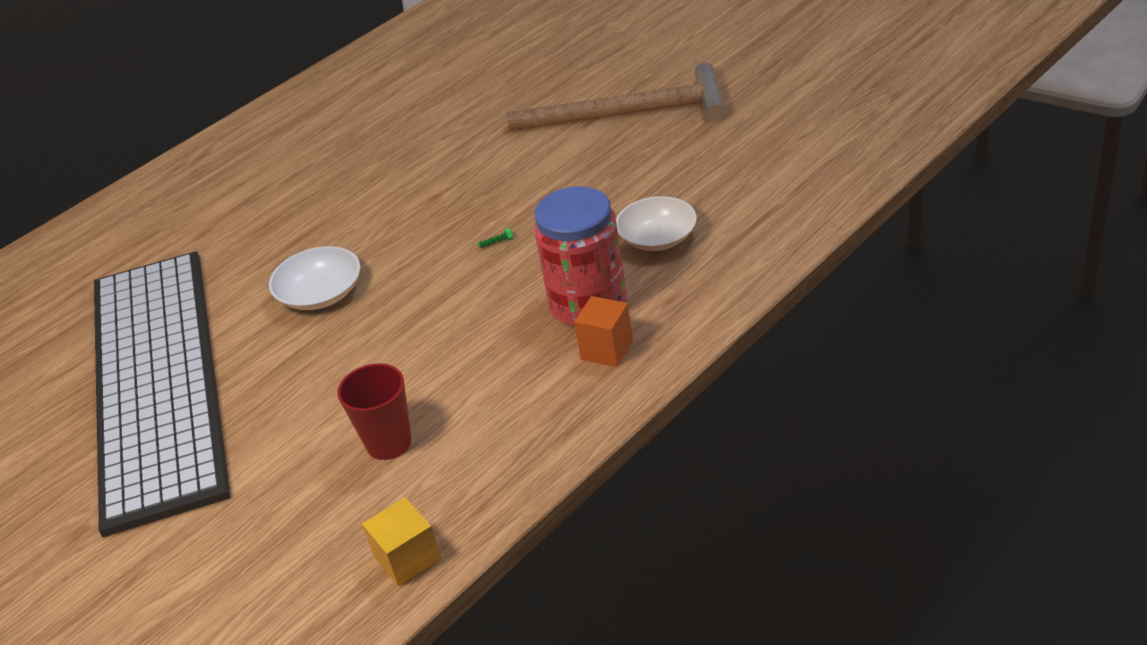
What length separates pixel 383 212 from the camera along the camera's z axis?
167.6 cm

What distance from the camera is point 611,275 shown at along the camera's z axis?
1419 mm

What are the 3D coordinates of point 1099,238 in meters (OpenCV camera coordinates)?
(1.045, -0.166, 2.609)

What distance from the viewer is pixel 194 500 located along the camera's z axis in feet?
4.319

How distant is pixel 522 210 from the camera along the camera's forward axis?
1.638 metres

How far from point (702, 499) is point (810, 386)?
35.8cm

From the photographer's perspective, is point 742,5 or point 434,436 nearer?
point 434,436

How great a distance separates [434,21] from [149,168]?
1.649 feet

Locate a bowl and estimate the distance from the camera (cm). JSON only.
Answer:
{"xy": [656, 222], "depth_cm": 157.5}

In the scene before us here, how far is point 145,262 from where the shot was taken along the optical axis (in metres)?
1.663

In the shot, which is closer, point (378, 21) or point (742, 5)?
point (742, 5)

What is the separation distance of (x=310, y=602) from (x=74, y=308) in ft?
1.988

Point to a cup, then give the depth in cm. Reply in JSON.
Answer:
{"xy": [383, 420], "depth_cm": 129.6}

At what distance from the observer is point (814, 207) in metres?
1.563

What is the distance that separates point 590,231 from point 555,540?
1.147 m

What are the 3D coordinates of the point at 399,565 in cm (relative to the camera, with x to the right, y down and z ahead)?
(-16.0, 22.3, 120.2)

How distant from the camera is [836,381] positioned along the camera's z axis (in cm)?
261.7

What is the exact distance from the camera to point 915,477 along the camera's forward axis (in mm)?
2403

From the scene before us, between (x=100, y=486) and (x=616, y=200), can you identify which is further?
(x=616, y=200)
